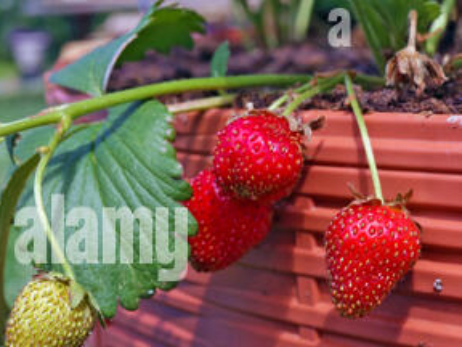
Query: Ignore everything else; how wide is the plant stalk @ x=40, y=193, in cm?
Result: Something like 0.2 cm.
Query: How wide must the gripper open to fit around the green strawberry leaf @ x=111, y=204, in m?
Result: Roughly 0.052 m.
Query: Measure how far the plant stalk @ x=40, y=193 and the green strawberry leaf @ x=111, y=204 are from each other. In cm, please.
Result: Somewhere around 1.8 cm.
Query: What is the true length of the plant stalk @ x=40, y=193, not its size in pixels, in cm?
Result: I'd guess 4.0 cm.
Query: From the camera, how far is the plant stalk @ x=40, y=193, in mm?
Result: It's about 364 mm away.
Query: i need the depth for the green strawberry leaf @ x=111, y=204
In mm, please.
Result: Around 369 mm.
